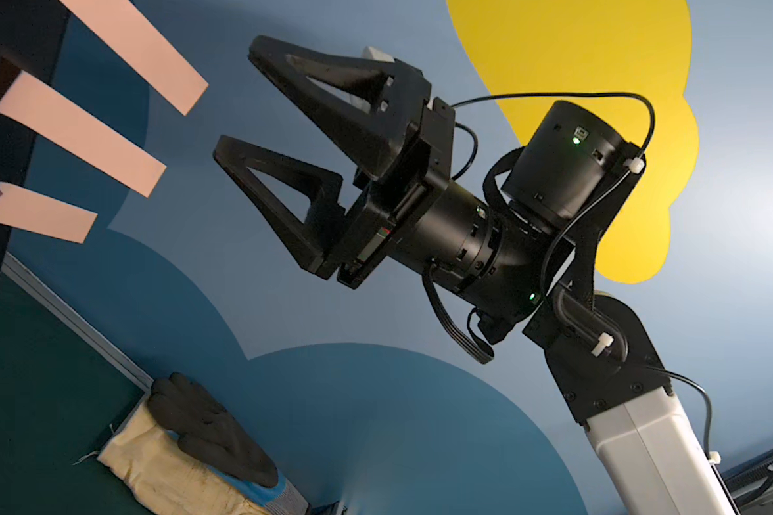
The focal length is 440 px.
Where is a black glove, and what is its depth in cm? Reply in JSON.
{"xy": [183, 408], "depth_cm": 51.5}
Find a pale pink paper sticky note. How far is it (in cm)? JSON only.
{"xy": [30, 101], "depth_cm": 17.8}
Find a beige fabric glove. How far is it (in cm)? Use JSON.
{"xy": [170, 481], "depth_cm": 48.3}
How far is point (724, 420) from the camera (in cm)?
58.2
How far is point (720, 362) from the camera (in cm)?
54.6
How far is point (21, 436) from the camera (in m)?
0.40
